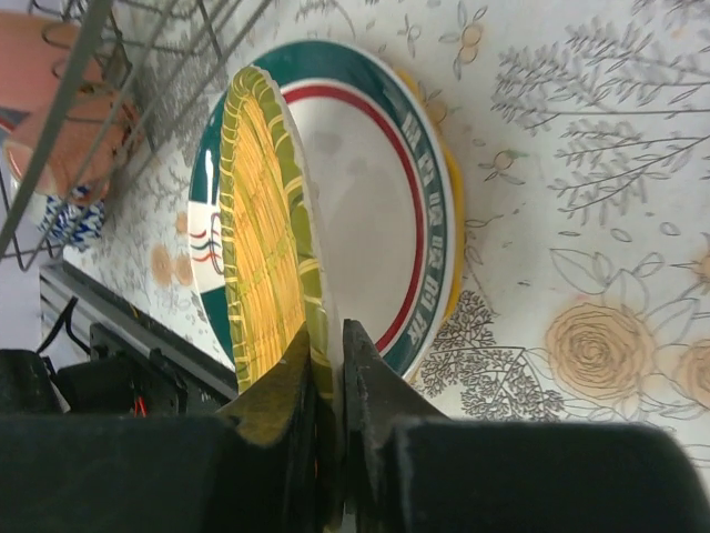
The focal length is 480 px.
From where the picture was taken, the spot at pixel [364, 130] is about 23.7 centimetres away.
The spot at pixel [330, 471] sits 9.8 centimetres from the camera.
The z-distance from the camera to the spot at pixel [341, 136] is 25.0 centimetres.
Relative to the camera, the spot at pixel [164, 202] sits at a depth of 40.9 centimetres.
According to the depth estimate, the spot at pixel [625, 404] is 19.0 centimetres from the camera.
